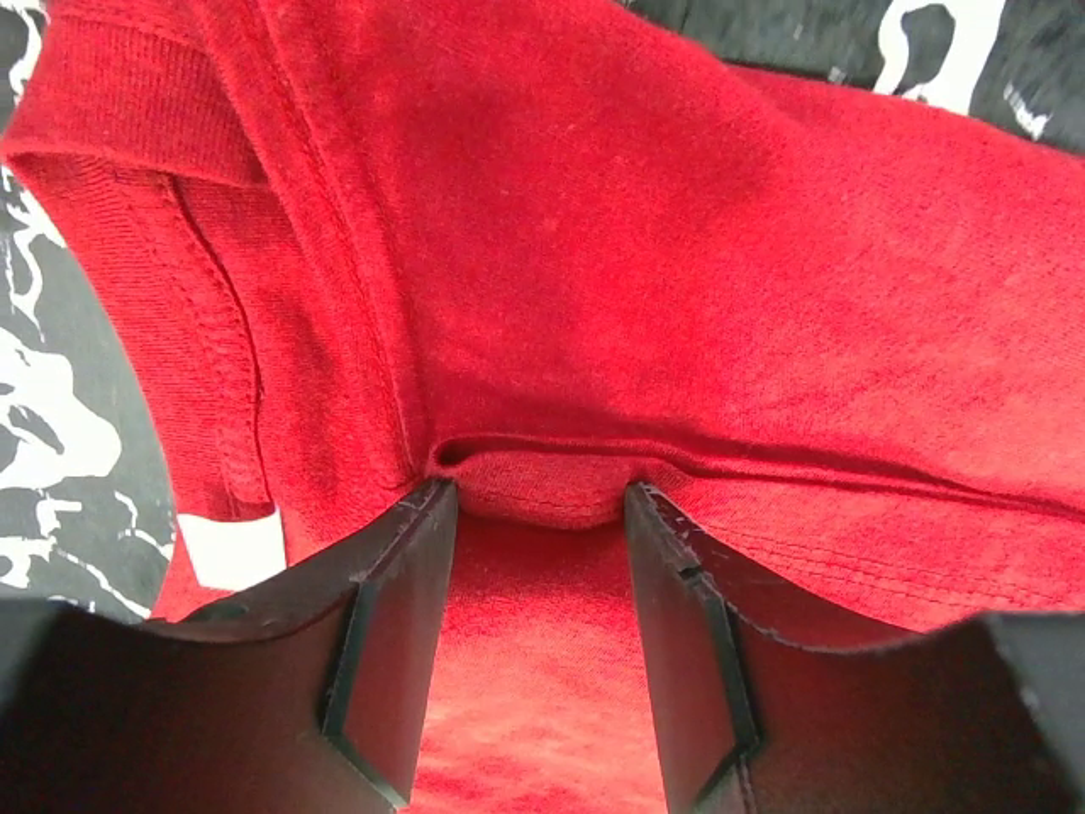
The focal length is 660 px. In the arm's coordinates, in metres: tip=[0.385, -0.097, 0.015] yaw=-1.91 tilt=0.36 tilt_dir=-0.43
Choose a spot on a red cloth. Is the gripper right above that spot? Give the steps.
Red cloth: pixel (539, 255)
Going straight down, the gripper lands at: (536, 498)
Offset right in the image ≈ 0.000 m
Offset up in the image ≈ 0.056 m
Image right, in the arm's axes = (cos(yaw), sin(yaw)) = (cos(-1.91), sin(-1.91)) = (-0.333, -0.943)
Image up, in the arm's axes = (-sin(yaw), cos(yaw)) = (0.943, -0.333)
Move = offset right · image right + offset up · image up = 0.000 · (-0.333, -0.943) + 0.056 · (0.943, -0.333) = (0.053, -0.019) m
Target = tip + move = (0.385, -0.097) + (0.053, -0.019) = (0.438, -0.116) m
Distance to move = √(0.053² + (-0.019)²) = 0.056 m
Lined up (within 0.02 m)? 0.056 ≥ 0.02, so no
